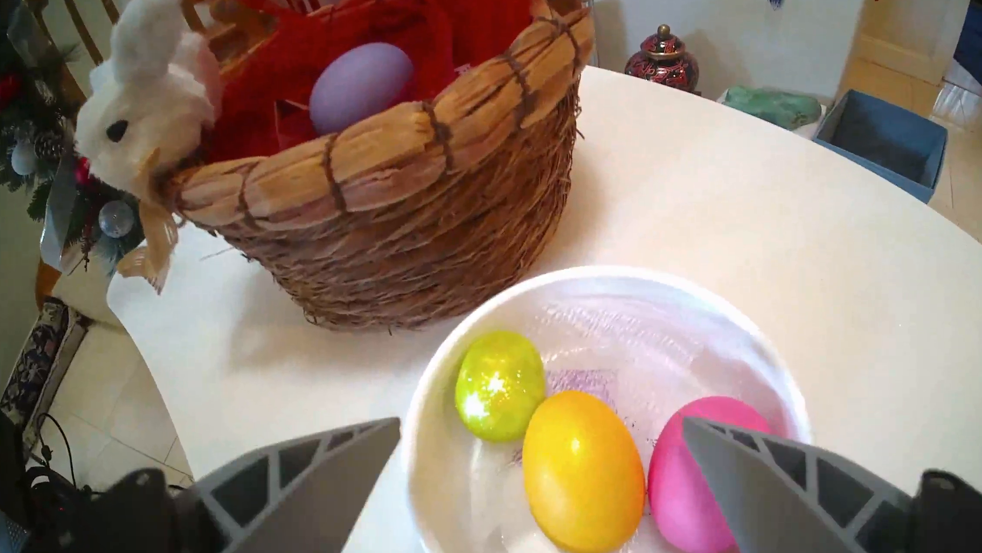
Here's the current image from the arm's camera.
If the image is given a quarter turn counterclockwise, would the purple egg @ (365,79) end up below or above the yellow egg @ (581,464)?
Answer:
Below.
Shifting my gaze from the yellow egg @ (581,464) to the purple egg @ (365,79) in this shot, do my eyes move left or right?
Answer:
Left.
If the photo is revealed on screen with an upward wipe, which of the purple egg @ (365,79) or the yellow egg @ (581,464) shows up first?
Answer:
The yellow egg.
